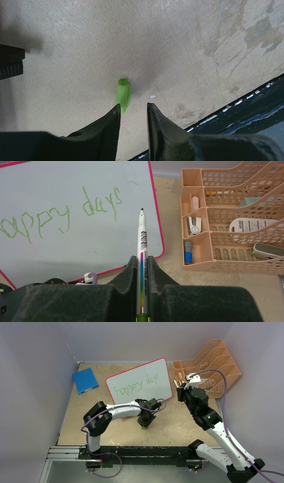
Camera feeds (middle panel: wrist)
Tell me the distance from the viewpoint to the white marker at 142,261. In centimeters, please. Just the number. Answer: 12
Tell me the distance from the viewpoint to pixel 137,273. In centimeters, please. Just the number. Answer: 10
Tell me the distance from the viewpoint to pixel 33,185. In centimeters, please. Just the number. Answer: 29
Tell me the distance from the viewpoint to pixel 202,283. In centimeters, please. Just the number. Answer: 42
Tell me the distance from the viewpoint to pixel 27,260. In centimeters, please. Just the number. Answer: 36
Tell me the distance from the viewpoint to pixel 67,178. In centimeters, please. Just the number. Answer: 30
